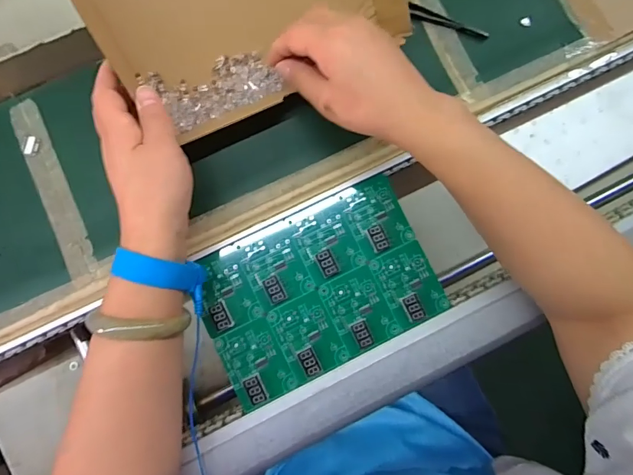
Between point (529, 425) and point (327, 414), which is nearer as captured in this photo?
point (327, 414)

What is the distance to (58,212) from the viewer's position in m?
0.363

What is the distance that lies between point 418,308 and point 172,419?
0.220m

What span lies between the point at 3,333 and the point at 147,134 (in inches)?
8.48

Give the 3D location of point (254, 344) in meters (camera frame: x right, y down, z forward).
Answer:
(-0.055, 0.095, 0.368)

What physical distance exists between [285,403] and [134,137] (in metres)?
0.245

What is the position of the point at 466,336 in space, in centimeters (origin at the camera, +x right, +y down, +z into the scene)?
(13.2, 8.7, 35.9)

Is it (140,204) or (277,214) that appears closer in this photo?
(140,204)

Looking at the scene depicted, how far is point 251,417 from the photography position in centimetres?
35.7

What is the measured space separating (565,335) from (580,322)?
0.076ft

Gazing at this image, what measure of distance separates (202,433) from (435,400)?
0.959 feet

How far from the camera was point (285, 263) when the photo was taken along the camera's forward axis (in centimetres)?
37.4

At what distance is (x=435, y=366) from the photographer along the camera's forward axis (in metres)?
0.356

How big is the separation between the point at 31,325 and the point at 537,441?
60.0 centimetres

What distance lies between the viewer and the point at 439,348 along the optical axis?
0.359m

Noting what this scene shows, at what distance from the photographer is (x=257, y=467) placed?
353mm

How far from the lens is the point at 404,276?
377 millimetres

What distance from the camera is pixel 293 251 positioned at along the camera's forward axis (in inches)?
14.82

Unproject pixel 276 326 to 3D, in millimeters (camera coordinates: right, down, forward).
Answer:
(-35, 79, 370)

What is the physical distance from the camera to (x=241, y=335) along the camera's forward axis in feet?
1.209

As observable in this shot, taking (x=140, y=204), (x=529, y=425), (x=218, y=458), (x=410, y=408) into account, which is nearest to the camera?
(x=140, y=204)

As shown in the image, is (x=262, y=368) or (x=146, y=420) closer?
(x=146, y=420)

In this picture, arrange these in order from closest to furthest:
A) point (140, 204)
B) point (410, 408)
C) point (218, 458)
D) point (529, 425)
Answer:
point (140, 204) → point (218, 458) → point (410, 408) → point (529, 425)
